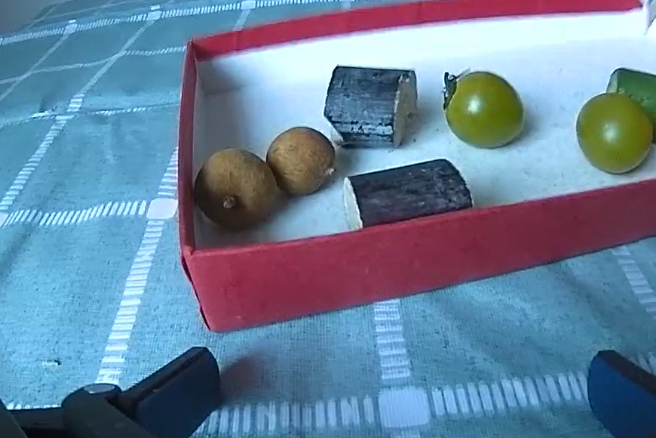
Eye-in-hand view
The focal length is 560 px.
**Question:** Does the green tomato at (482, 107) have to shift right or left so it's in the horizontal middle of the photo?
**Answer:** left

**Question:** Is the brown kiwi-like fruit at (298, 155) to the right of the green tomato at (482, 107) or to the left of it, in the image?
**Answer:** left

**Question:** Would you say the green tomato at (482, 107) is narrower than 5 cm? (yes/no)
**Answer:** yes

**Question:** Keeping the green tomato at (482, 107) where it is, which way must the red box at (252, 83) be moved to reach it, right or left?
**Answer:** right

**Question:** Moving the brown kiwi-like fruit at (298, 155) toward the red box at (252, 83): up or down, as seen in the picture?
**Answer:** up

